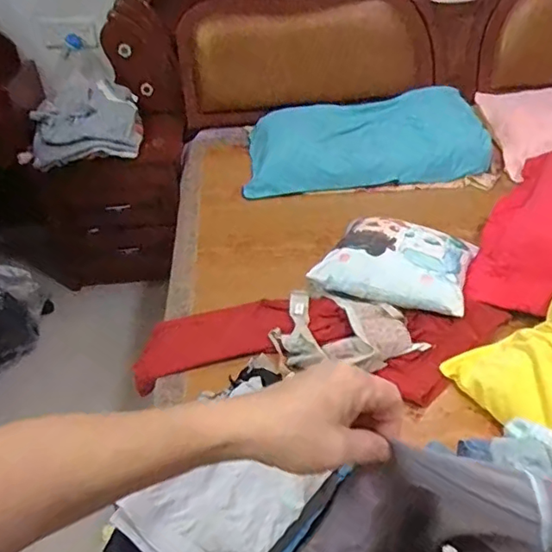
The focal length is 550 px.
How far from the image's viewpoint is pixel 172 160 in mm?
1797

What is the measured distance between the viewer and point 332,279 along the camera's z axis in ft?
3.601

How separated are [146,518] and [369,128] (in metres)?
1.284

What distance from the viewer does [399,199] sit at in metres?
1.469

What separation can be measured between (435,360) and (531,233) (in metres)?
0.358

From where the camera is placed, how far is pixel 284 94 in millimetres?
1992

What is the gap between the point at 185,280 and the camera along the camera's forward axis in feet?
3.998

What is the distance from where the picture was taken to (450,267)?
1067mm

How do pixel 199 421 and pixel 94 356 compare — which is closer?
pixel 199 421

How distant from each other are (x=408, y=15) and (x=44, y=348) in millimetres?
1560

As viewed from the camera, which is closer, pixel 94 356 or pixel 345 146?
pixel 345 146

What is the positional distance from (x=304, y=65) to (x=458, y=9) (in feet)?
1.784

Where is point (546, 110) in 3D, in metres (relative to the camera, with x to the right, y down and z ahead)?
(0.797, -0.487, 1.618)

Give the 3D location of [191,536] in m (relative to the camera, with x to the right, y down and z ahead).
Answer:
(-0.099, 0.306, 0.644)

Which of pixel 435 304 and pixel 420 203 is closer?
pixel 435 304

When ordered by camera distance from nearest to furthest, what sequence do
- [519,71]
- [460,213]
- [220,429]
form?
[220,429], [460,213], [519,71]

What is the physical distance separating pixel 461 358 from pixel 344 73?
1412mm

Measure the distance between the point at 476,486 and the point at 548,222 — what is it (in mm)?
902

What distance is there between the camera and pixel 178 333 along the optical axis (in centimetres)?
107.8

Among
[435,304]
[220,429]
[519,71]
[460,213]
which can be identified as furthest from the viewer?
[519,71]

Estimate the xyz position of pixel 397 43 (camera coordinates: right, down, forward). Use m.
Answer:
(0.457, -0.876, 2.069)

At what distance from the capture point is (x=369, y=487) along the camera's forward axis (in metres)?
0.391

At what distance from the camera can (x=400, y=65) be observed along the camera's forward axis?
2098 mm
